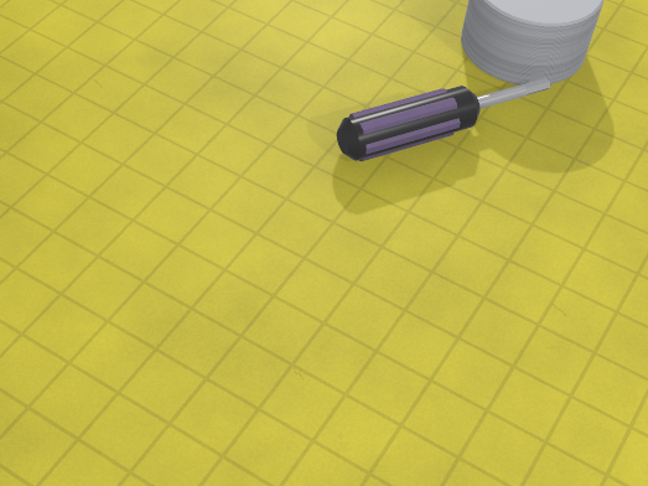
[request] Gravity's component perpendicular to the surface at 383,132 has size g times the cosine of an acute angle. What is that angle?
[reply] about 54 deg
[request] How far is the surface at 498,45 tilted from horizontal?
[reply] about 90 deg
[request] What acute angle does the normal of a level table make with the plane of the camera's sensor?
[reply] about 50 deg
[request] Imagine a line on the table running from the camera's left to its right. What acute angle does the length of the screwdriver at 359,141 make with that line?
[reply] about 25 deg
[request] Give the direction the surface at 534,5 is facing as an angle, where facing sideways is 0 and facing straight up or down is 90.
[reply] about 90 deg
